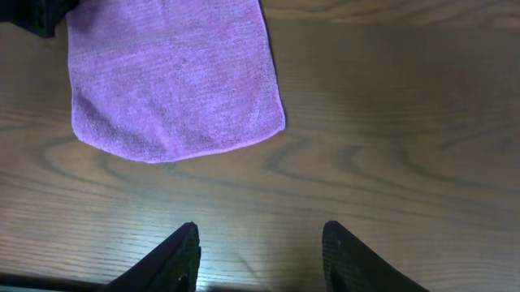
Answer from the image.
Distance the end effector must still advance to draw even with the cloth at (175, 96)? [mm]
Approximately 293 mm.
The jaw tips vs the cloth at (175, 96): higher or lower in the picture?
Lower.
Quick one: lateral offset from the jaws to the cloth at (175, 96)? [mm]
117 mm to the left.
